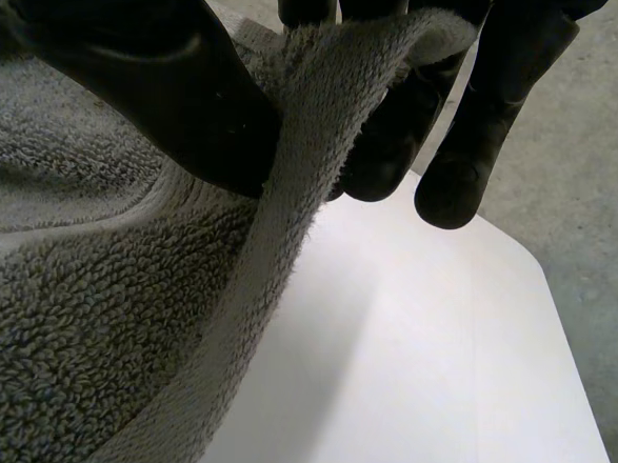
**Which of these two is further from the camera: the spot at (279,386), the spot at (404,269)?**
My answer is the spot at (404,269).

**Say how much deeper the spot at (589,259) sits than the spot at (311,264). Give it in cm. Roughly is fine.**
Close to 29 cm.

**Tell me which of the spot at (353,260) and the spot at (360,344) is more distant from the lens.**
The spot at (353,260), it's more distant.

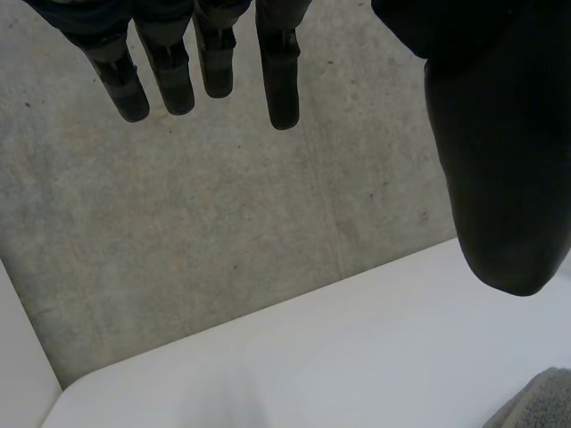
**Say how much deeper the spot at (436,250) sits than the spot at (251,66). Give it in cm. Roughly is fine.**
Close to 12 cm.

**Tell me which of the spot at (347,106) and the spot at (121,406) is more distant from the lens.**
The spot at (347,106), it's more distant.

